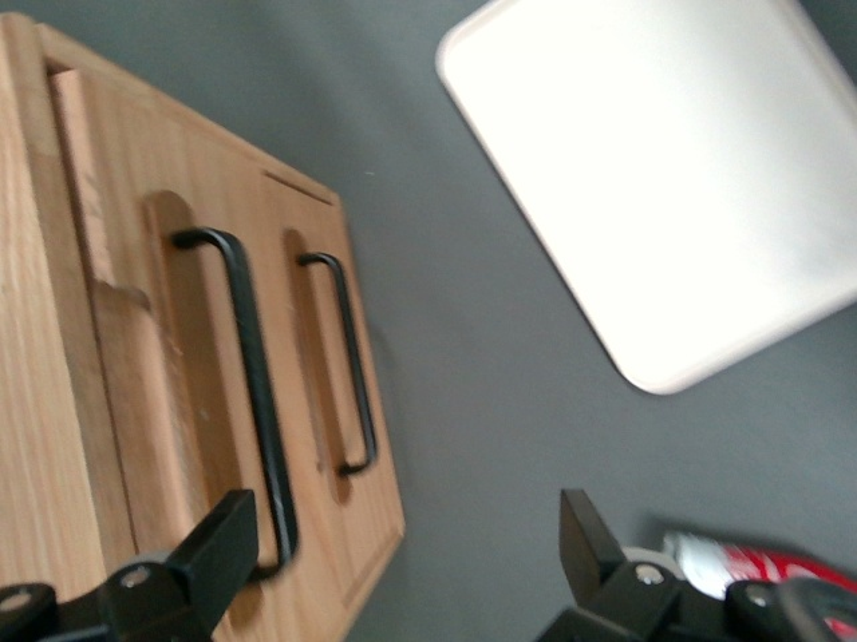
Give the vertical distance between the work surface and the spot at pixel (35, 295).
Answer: It's 33.9 cm up.
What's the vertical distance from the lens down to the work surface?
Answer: The camera is at 49.0 cm.
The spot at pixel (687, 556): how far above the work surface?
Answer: It's 2.9 cm up.
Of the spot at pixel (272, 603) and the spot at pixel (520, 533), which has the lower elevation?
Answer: It's the spot at pixel (520, 533).
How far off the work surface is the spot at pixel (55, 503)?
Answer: Its height is 33.8 cm.
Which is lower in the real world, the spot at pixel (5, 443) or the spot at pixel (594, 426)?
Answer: It's the spot at pixel (594, 426).
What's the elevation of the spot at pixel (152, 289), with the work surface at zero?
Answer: Its height is 29.7 cm.
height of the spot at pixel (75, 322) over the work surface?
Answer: It's 33.2 cm up.
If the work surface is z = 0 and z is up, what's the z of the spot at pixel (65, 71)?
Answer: It's 31.6 cm up.
